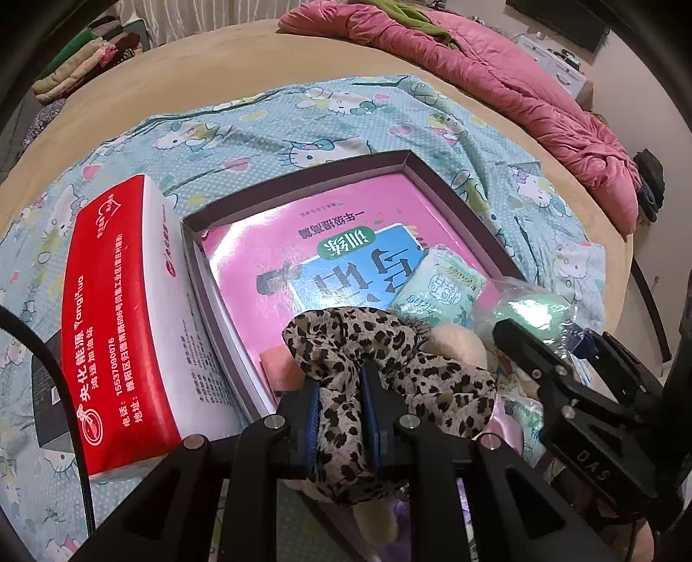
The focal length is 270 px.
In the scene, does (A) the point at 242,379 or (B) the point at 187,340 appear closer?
(B) the point at 187,340

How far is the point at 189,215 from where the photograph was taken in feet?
0.542

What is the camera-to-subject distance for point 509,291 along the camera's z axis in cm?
14.4

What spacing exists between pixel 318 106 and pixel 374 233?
0.250m

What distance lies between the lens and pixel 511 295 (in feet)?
0.457

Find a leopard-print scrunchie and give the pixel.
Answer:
(389, 354)

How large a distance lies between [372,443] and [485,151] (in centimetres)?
38.7

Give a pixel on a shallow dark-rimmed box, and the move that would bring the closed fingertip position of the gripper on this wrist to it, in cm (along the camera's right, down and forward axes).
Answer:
[454, 203], offset (10.4, -12.8, 9.2)

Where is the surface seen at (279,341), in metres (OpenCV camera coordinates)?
(-0.042, 0.026, 0.171)

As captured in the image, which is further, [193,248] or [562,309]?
[193,248]

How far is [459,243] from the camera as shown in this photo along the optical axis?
22.9 cm

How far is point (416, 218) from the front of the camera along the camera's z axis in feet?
0.759

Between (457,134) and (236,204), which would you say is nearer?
(236,204)

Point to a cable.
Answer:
(65,389)

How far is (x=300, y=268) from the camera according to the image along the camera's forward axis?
0.635 ft

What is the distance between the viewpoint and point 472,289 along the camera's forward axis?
6.78 inches

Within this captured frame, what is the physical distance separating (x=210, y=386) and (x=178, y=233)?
0.381ft

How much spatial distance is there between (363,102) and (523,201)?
0.913 ft

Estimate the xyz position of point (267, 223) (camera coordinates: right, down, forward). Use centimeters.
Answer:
(-6.1, -6.3, 20.1)

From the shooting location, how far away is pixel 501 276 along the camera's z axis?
0.209m
